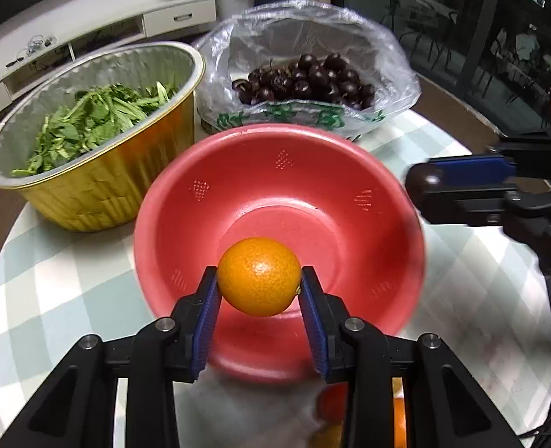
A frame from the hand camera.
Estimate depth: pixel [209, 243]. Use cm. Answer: ~21.2 centimetres.
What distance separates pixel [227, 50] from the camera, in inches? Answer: ~8.8 inches.
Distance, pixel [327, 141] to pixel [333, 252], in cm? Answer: ~9.5 centimetres.
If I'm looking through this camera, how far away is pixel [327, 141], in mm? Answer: ~215 millimetres.
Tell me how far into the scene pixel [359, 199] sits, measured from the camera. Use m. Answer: ~0.217 metres.
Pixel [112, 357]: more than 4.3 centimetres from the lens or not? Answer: Yes.
